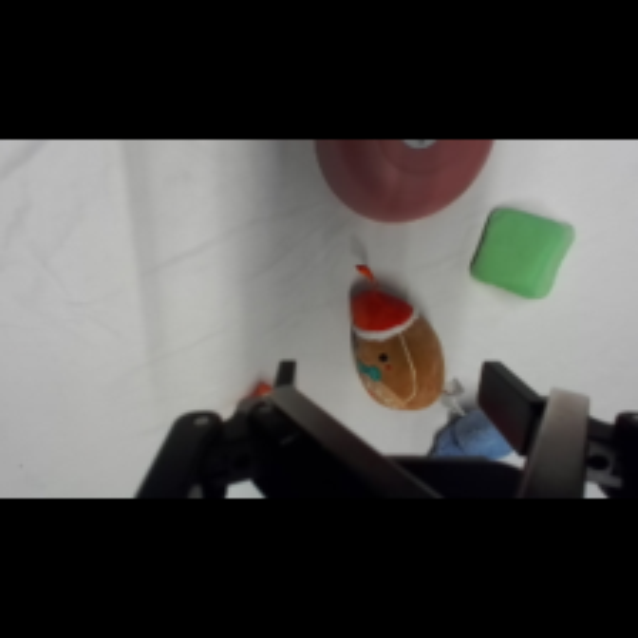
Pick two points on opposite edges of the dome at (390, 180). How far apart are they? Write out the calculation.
Actual size ≈ 13.6 cm
Opposite edges: (326, 180), (471, 180)
Size in pixels = 471 - 326 = 145 px
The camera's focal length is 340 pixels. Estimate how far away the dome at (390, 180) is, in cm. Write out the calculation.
Distance from the camera = focal length × actual size / size in pixels = 340 × 13.6 / 145 = 31.9 cm
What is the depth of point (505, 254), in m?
0.361
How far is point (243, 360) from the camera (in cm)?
41.0
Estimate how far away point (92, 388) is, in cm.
40.8
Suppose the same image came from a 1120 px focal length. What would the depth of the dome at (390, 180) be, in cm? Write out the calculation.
Distance from the camera = focal length × actual size / size in pixels = 1120 × 13.6 / 145 = 105.0 cm
